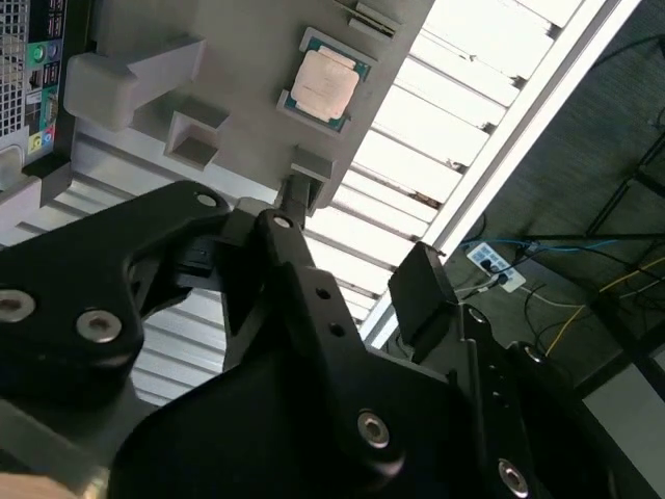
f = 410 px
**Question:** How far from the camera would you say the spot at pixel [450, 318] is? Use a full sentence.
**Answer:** From where the picture was taken, the spot at pixel [450, 318] is about 11.8 cm away.

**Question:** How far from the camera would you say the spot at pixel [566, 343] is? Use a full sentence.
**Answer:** From where the picture was taken, the spot at pixel [566, 343] is about 156.0 cm away.

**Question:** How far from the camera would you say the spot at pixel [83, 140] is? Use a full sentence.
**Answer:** From where the picture was taken, the spot at pixel [83, 140] is about 35.8 cm away.

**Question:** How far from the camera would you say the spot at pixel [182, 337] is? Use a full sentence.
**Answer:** From where the picture was taken, the spot at pixel [182, 337] is about 48.0 cm away.

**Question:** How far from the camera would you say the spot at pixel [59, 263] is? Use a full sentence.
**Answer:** From where the picture was taken, the spot at pixel [59, 263] is about 6.7 cm away.

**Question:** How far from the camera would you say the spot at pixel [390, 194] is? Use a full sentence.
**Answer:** From where the picture was taken, the spot at pixel [390, 194] is about 37.5 cm away.

